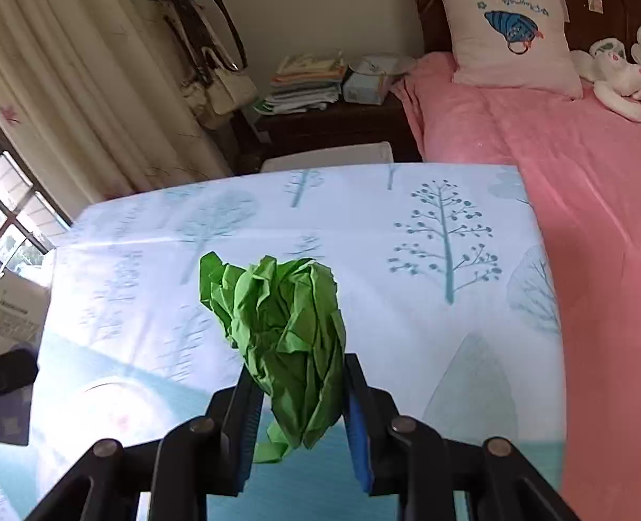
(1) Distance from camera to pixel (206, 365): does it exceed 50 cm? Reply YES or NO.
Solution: NO
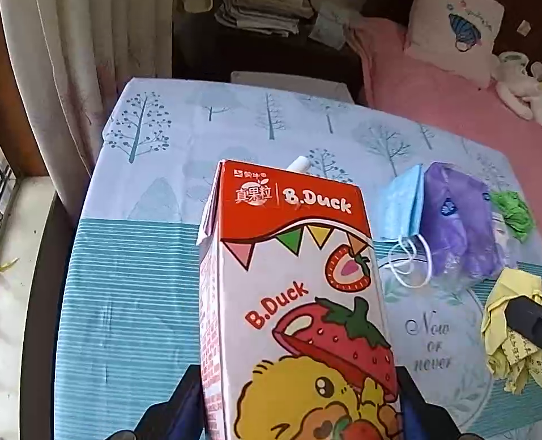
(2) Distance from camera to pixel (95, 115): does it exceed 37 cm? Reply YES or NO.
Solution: YES
